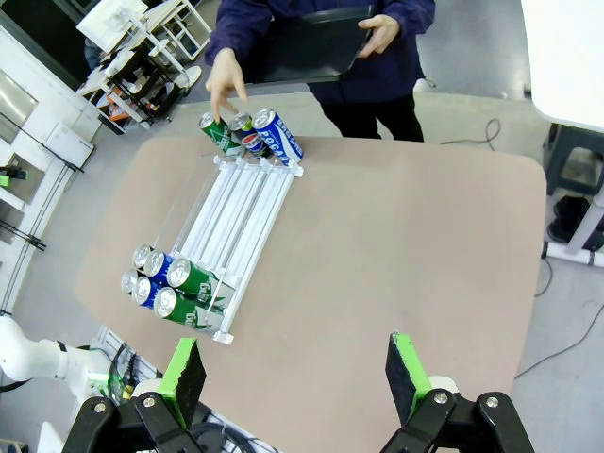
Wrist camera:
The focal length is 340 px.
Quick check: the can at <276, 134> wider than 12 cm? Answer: no
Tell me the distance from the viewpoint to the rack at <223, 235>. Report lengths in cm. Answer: 71.6 cm
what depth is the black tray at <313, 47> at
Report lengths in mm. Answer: 605 mm
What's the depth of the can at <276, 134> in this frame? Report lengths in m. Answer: 0.643 m
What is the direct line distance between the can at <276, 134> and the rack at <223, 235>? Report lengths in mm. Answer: 239 mm
